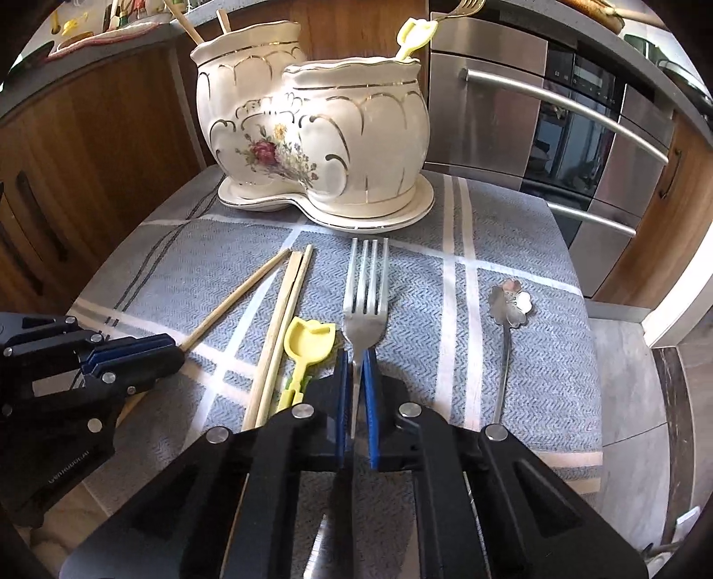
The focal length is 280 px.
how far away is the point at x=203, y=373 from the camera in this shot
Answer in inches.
5.0 in

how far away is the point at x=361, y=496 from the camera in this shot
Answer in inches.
3.5 in

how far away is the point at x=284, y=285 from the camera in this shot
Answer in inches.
6.4 in

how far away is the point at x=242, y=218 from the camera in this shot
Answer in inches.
8.6 in

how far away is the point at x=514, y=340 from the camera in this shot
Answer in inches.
5.1 in

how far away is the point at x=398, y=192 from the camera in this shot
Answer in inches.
6.2 in

